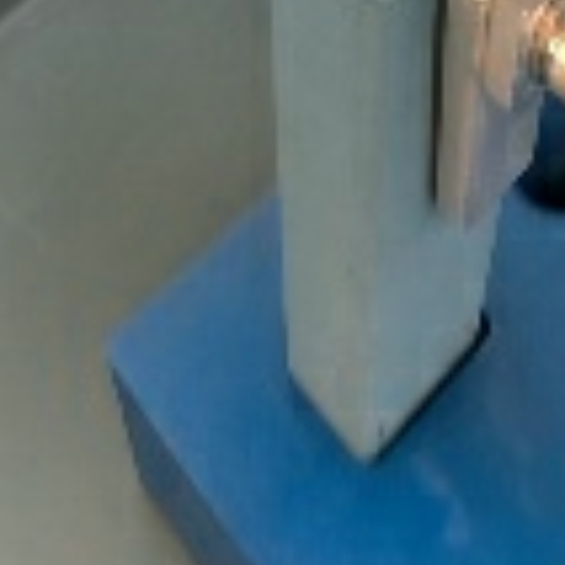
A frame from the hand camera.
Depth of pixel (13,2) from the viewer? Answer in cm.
31.9 cm.

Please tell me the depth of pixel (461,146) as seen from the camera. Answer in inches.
5.0 in.

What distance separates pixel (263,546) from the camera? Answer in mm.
168 mm.

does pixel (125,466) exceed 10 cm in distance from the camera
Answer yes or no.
Yes.

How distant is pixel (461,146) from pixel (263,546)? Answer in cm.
7.6 cm.

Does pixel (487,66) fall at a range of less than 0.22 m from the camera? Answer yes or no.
Yes.

